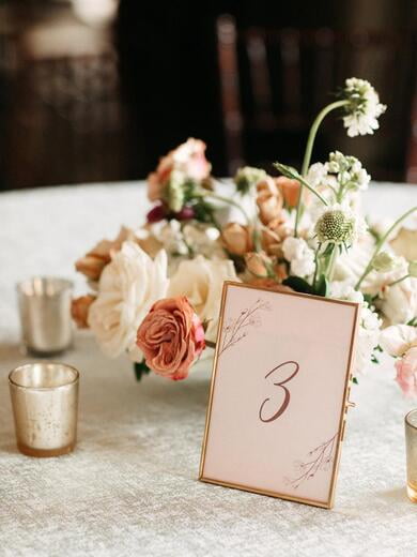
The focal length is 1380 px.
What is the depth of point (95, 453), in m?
1.11
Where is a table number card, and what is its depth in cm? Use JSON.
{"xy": [279, 394], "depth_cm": 103.9}
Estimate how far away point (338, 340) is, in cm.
101.9
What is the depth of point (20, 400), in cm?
108.7
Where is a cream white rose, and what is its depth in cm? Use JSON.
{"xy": [126, 298], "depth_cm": 113.6}
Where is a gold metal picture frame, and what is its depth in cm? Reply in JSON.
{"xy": [338, 417], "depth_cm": 102.2}
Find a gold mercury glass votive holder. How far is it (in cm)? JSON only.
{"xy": [45, 407], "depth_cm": 108.2}
